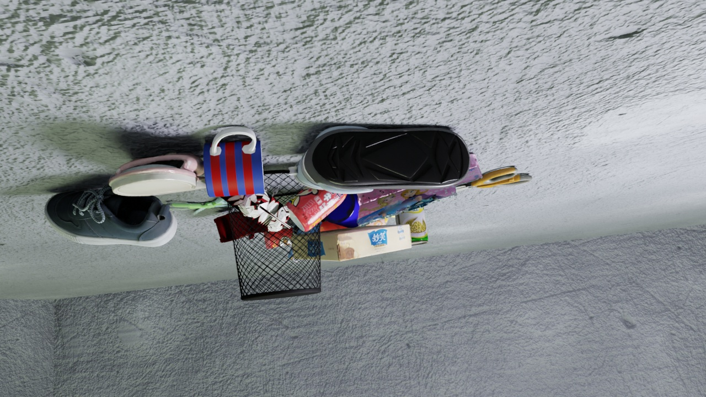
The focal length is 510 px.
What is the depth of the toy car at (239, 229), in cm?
108.6
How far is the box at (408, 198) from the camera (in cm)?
90.9
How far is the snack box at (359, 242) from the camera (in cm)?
106.8
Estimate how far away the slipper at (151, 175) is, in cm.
72.3
